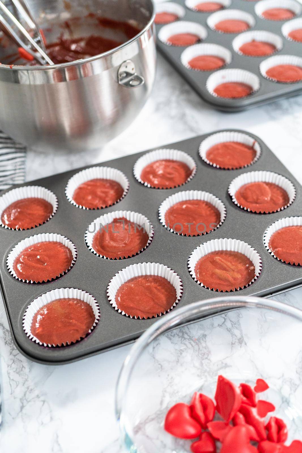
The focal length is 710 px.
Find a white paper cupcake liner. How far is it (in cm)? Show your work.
Pixel: (55, 296)
Endpoints: (23, 321), (93, 297)
Size in pixels = sqrt((93 - 23)^2 + (321 - 297)^2) = 74 px
Real size: about 6.8 cm
Depth = focal length * real size / size in pixels = 710 * 6.8 / 74 = 65.2 cm
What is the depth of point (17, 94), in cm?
69.9
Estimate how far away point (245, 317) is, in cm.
56.9
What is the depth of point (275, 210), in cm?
72.1
